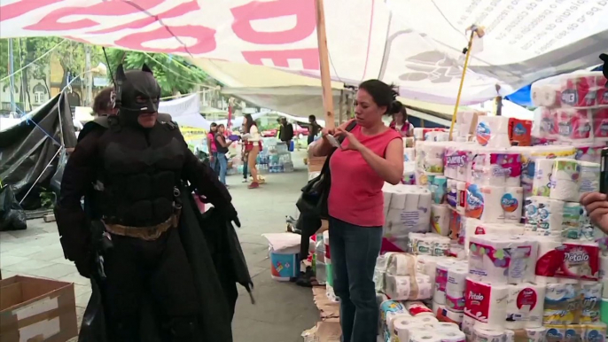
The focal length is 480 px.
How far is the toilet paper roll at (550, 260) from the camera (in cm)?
285.2
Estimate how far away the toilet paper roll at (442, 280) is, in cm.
307.4
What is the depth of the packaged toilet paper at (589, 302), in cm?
285.2
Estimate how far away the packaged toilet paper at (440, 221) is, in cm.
373.0
